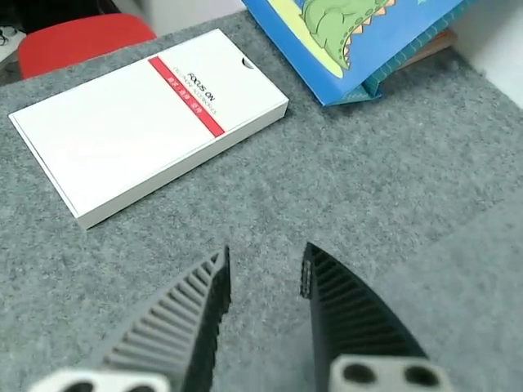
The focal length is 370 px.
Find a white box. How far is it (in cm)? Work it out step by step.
Position in the image: (147, 123)
Edge pixels: (45, 173), (248, 57)
Span in the image = sqrt((248 - 45)**2 + (173 - 57)**2) = 234 px
Actual span ~ 17.9 cm
Distance from the camera = focal length * actual span / span in the image = 370 * 17.9 / 234 = 28.3 cm
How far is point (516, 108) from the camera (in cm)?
36.4
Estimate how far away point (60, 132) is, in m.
0.254
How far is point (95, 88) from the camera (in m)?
0.274
